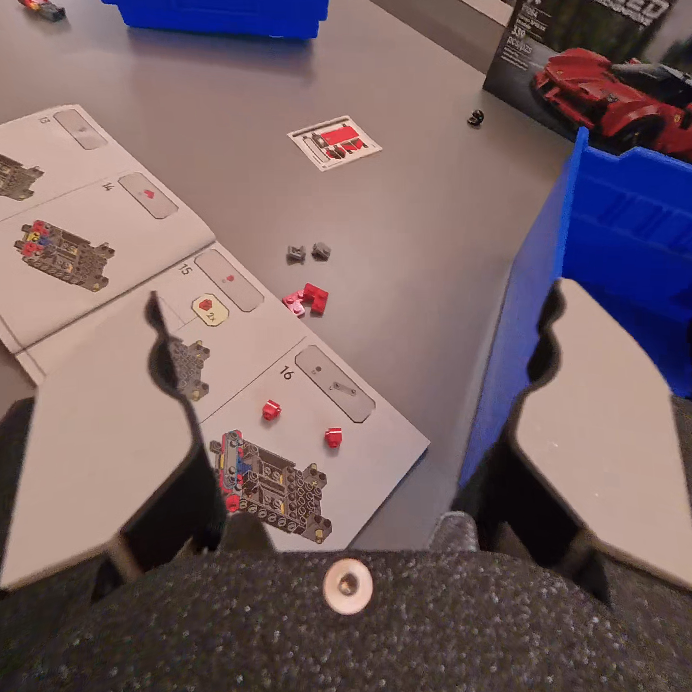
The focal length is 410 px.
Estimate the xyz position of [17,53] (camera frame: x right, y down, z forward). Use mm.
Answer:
(-279, -251, 331)

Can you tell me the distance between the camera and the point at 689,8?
27.3 cm

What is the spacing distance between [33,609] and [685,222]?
334mm

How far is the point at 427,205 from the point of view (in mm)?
322

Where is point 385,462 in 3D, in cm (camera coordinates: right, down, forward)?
(2.2, 6.0, 22.7)

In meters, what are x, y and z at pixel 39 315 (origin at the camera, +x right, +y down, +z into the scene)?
(-0.171, -0.019, 0.233)

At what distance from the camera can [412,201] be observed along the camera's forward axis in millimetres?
322

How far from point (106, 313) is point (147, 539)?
0.688 feet

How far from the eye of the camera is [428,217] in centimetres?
31.7

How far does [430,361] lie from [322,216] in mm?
135

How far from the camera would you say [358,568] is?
0.055 meters

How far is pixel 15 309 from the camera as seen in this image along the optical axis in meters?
0.233

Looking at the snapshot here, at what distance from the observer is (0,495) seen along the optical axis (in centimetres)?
6.8

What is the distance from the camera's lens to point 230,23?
368mm

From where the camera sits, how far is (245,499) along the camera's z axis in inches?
8.26
